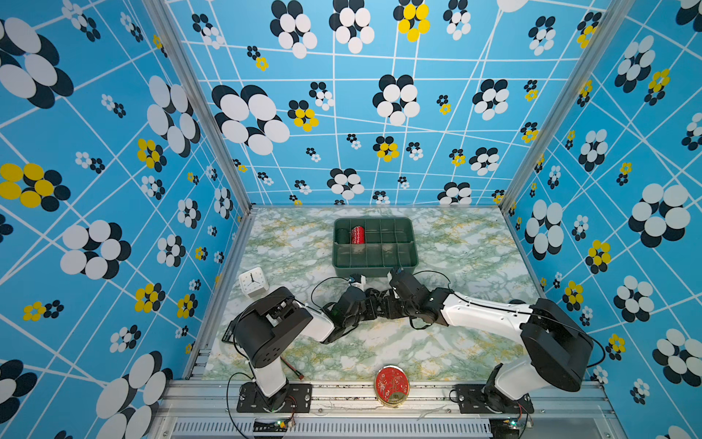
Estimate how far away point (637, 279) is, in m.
0.675
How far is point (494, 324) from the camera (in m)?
0.515
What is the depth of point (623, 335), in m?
0.705
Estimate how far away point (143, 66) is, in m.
0.663
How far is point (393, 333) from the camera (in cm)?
87.0
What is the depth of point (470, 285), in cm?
98.1
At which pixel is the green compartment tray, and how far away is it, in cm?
(357, 243), 103.1 cm
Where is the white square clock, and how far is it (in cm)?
(252, 281), 95.7 cm
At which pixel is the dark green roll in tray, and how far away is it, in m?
(343, 235), 1.049 m
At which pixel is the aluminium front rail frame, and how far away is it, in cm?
(196, 409), 74.0 cm
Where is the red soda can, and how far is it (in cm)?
(359, 235), 104.9 cm
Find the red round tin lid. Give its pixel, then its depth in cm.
(393, 385), 74.0 cm
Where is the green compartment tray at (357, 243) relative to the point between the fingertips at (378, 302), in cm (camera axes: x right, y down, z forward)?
-7.2, -19.7, 10.8
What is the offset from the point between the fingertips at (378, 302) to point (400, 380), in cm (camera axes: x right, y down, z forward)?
5.0, 16.9, -17.6
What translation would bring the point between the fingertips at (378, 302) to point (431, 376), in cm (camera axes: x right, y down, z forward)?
14.7, 18.2, -13.2
